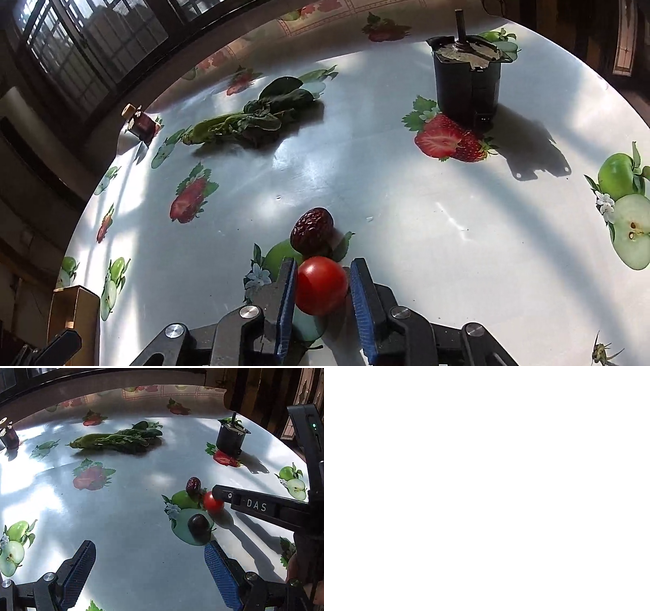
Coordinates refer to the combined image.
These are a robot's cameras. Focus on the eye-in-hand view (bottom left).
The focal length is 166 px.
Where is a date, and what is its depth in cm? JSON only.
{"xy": [193, 486], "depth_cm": 22.9}
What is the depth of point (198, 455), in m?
0.308
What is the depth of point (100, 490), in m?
0.242
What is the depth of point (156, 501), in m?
0.230
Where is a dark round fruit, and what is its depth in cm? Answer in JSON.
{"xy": [198, 524], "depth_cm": 18.6}
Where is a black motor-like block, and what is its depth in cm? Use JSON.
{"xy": [230, 439], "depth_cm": 29.2}
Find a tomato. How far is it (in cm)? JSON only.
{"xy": [213, 502], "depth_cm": 19.6}
